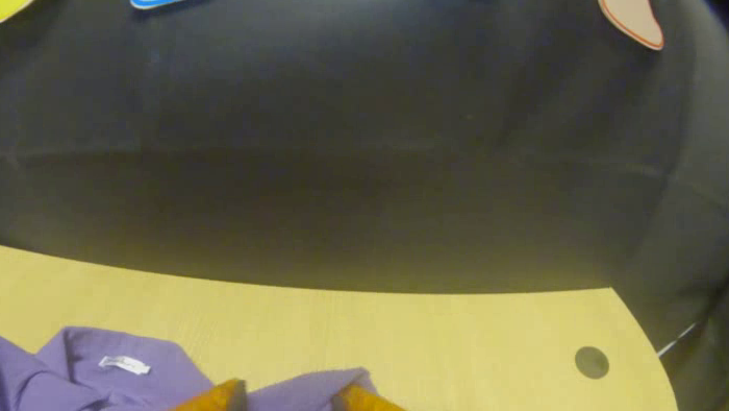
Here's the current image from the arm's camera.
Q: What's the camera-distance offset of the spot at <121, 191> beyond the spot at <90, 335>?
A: ~0.107 m
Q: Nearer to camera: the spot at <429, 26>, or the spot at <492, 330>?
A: the spot at <429, 26>
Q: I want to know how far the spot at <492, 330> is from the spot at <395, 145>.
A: ~0.239 m
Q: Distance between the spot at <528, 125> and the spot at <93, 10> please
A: ~0.488 m
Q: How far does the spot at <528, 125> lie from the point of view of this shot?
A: ~0.291 m
